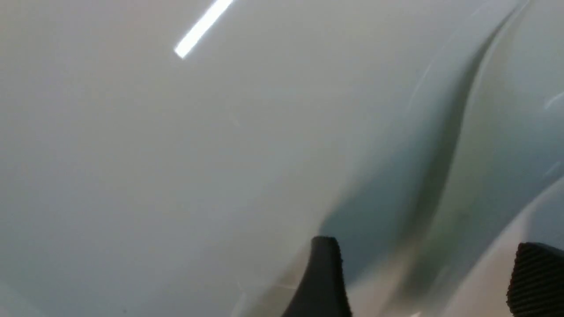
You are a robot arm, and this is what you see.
**Let me know whether point x=191, y=96 is farther from the camera than 20cm.**
No.

**More than 30cm between the camera and the spoon @ x=506, y=145?**
No.

**How far from the camera would you say point x=477, y=201 is?**
I'd say 12.4cm.

**Point x=191, y=96 is how far from point x=103, y=198?**
Close to 3.8cm.

